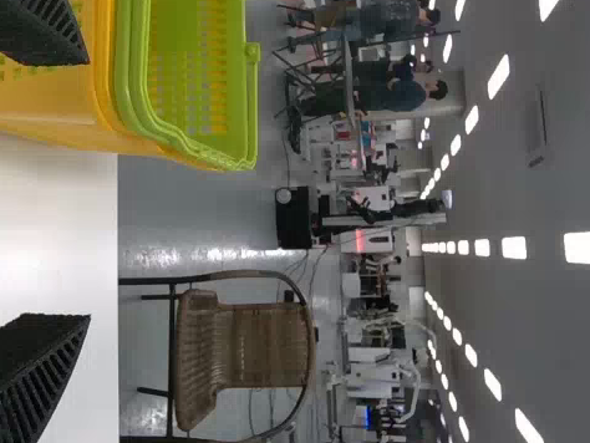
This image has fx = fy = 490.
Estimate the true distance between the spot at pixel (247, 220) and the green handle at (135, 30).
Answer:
3.42 m
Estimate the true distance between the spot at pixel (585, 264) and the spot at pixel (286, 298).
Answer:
2.63 m
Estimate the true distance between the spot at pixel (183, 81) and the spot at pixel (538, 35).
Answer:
5.44 m
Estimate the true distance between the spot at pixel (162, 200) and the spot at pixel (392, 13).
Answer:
4.10 m
